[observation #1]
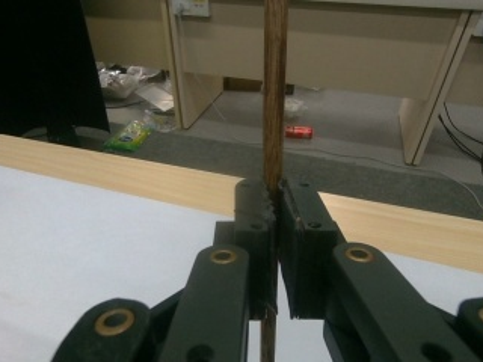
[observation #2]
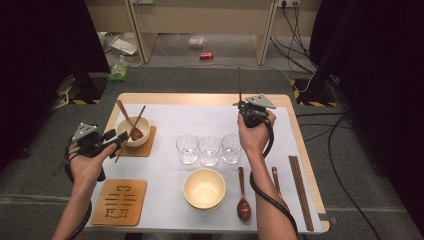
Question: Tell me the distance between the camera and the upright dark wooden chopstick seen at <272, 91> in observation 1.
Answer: From the lens, the upright dark wooden chopstick seen at <272, 91> in observation 1 is about 7.7 centimeters away.

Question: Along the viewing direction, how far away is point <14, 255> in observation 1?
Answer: Judging by eye, point <14, 255> in observation 1 is 31.2 centimeters from the camera.

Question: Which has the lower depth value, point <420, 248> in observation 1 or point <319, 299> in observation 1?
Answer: Weighing point <420, 248> in observation 1 against point <319, 299> in observation 1 for camera distance, the nearer is point <319, 299> in observation 1.

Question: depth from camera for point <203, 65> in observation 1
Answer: The range from the camera to point <203, 65> in observation 1 is 160.9 centimeters.

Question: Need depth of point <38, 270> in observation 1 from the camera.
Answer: The distance between the lens and point <38, 270> in observation 1 is 29.9 centimeters.

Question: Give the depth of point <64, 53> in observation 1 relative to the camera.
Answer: The picture puts point <64, 53> in observation 1 at a depth of 130.1 centimeters.

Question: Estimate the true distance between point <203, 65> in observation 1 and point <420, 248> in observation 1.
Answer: The estimated distance from point <420, 248> in observation 1 to point <203, 65> in observation 1 is 146.8 centimeters.

